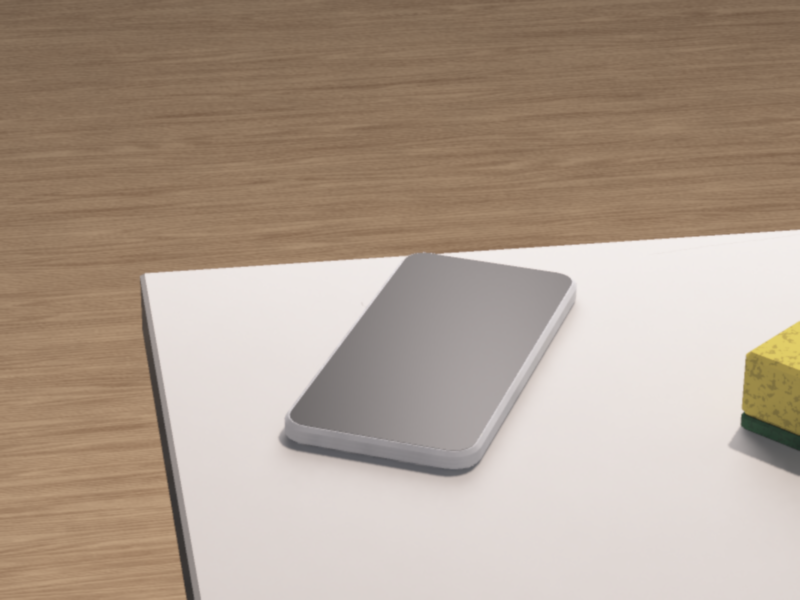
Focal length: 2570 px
Operator: Tell me the distance from the camera to the spot at pixel (x=328, y=357). [feet] Digits only.
Robot: 3.3
Operator: Depth to the phone seen at (x=433, y=362), please. [feet] Digits only.
Robot: 3.3
Operator: Say the depth of the spot at pixel (x=297, y=104). [feet] Digits only.
Robot: 9.3
Operator: What's the as-the-crow-flies distance from the phone seen at (x=433, y=362) to the spot at pixel (x=497, y=290), in feet? Digits only.
Robot: 0.2
Operator: Find the distance between the spot at pixel (x=437, y=398) and the spot at pixel (x=522, y=245). [feet] Digits only.
Robot: 5.1
